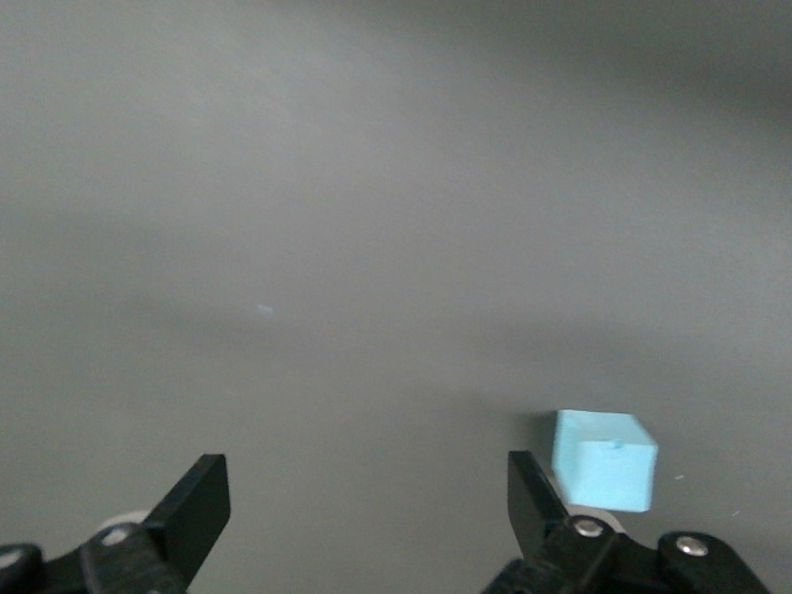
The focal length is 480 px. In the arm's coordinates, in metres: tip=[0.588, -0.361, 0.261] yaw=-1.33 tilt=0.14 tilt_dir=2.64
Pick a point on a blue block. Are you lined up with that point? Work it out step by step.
Blue block: at (603, 452)
Going straight down, the gripper lands at: (416, 316)
Gap right in the image ≈ 0.146 m
Gap up in the image ≈ -0.093 m
Image right, in the arm's axes = (cos(yaw), sin(yaw)) = (cos(-1.33), sin(-1.33)) = (0.238, -0.971)
Image up, in the arm's axes = (-sin(yaw), cos(yaw)) = (0.971, 0.238)
Move = gap right * image right + gap up * image up = 0.146 * (0.238, -0.971) + (-0.093) * (0.971, 0.238) = (-0.056, -0.164) m
New position = tip + move = (0.588, -0.361) + (-0.056, -0.164) = (0.532, -0.525) m
Distance to move = sqrt((-0.056)^2 + (-0.164)^2) = 0.173 m
Lined up (within 0.02 m)? 0.173 >= 0.02, so no
